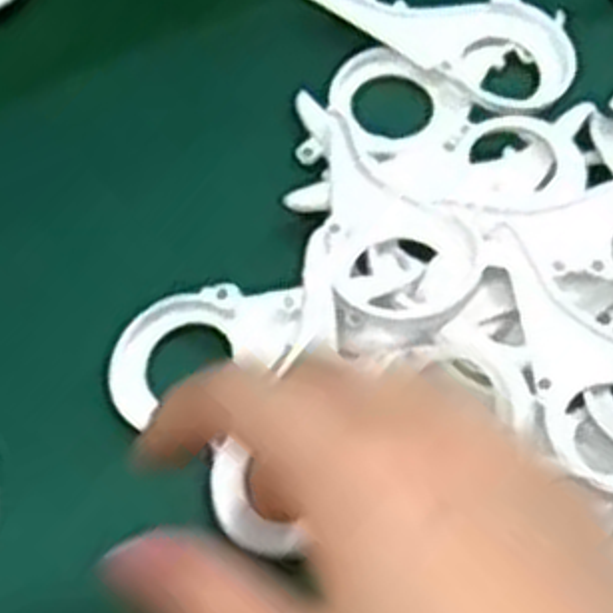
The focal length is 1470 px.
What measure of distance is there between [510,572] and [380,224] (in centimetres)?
19.9

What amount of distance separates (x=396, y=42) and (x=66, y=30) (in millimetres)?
116

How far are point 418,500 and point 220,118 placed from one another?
0.248m

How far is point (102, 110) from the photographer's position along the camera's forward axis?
0.507 meters

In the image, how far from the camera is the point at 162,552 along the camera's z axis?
1.005 ft

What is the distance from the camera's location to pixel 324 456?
0.288 m

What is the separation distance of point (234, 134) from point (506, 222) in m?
0.101

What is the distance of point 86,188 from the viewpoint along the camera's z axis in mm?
488

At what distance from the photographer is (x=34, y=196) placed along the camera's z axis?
1.599ft

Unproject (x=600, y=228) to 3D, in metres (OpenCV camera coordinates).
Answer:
(0.089, -0.023, 0.448)

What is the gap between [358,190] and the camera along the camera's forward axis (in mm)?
460

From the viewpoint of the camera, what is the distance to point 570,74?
51.1 cm

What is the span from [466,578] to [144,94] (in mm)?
282

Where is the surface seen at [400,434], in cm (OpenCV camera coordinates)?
(1.8, 2.5, 28.5)

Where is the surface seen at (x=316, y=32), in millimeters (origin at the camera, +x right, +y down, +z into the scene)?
(3, -94, 515)

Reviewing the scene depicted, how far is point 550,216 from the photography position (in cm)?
45.0

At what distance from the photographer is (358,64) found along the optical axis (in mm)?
510

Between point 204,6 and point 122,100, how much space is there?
4.9 cm
